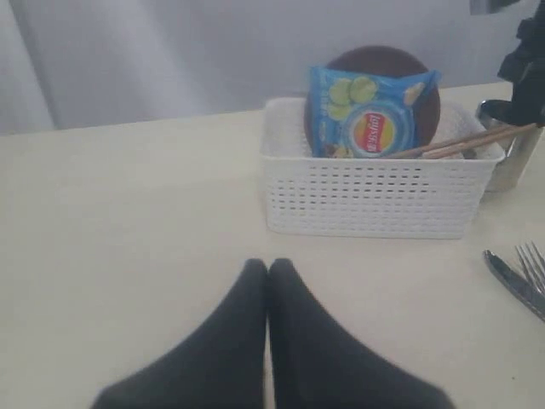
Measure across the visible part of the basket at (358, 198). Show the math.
True size ≈ 19.6 cm
Edge pixels: (263, 163), (490, 178)
Apparent size = √((490 - 263)² + (178 - 163)²) = 227 px
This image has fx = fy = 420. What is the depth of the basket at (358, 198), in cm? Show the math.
Depth = focal length × true size / apparent size = 420 × 19.6 / 227 = 36.3 cm
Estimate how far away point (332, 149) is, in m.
0.43
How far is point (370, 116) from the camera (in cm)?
40.9
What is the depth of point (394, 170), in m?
0.36
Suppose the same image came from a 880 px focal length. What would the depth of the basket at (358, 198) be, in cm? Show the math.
Depth = focal length × true size / apparent size = 880 × 19.6 / 227 = 76.0 cm
